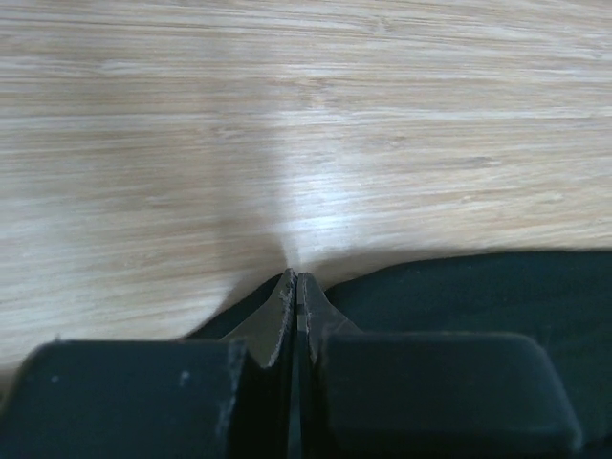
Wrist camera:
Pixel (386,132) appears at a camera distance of 15.9 cm.
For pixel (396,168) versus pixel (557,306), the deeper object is pixel (557,306).
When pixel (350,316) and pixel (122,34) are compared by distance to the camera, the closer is pixel (122,34).
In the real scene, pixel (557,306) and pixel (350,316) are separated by 14.2 cm, point to point.
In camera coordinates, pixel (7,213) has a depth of 12.3 cm.
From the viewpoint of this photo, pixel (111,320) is 14.5 cm away.
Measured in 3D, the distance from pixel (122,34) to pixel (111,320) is 10.3 cm.
